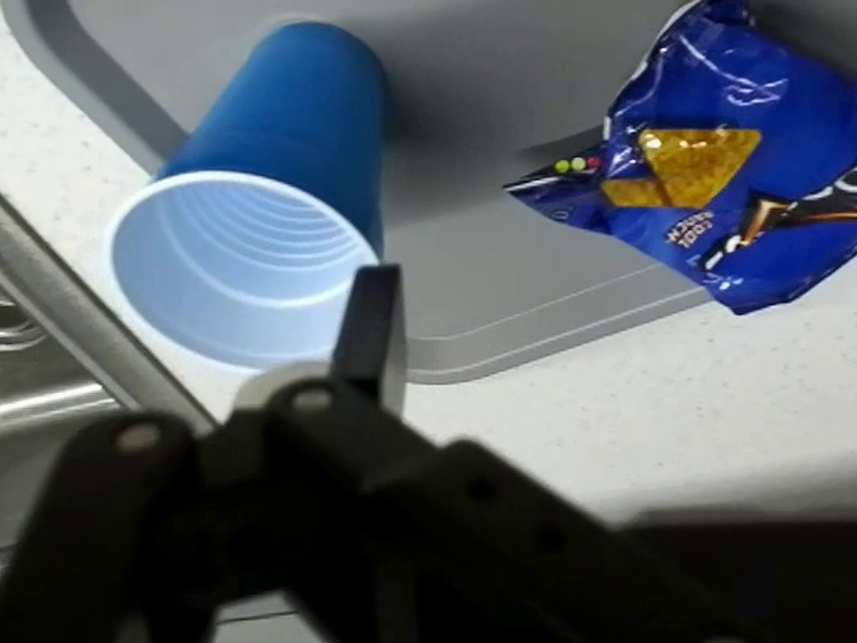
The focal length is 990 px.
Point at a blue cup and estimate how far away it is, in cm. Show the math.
Location: (244, 237)
Edges: (190, 349), (349, 36)
Size in pixels = √((349 - 190)² + (349 - 36)²) = 351 px
True size ≈ 13.0 cm
Distance = focal length · true size / size in pixels = 990 · 13.0 / 351 = 36.7 cm
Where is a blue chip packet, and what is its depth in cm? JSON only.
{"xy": [801, 190], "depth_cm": 36.9}
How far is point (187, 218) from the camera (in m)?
0.326
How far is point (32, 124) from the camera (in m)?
0.428
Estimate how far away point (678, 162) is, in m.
0.363
